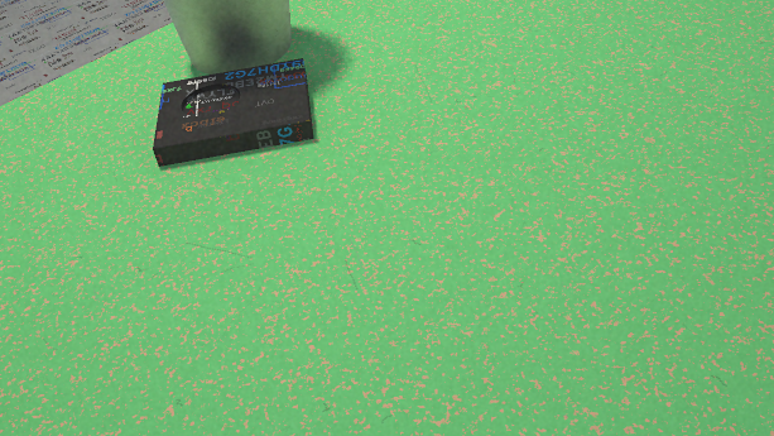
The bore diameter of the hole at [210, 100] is 4.0 centimeters.
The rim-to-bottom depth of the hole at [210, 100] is 0.4 centimeters.
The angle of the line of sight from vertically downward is 49°.
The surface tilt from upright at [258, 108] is 90°.
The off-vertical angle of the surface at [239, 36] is 7°.
